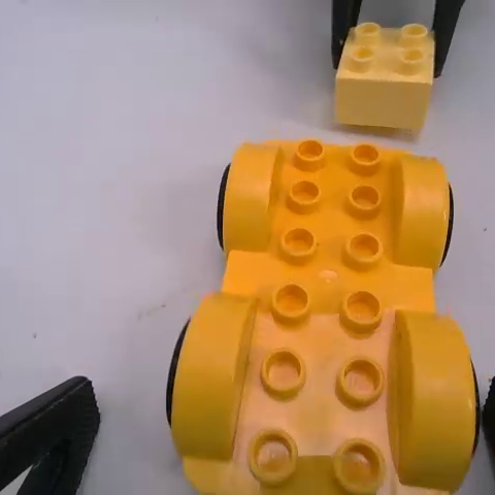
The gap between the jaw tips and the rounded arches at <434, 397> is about 3.5 centimeters.
